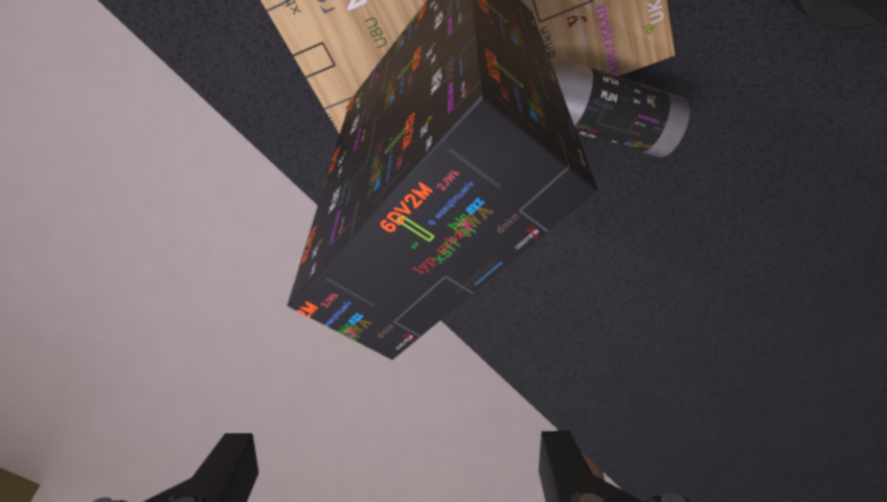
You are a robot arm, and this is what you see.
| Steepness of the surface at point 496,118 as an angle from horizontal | 1 degree |
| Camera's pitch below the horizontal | 50 degrees |
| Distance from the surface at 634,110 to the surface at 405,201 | 23 cm |
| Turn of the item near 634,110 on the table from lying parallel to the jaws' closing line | 17 degrees |
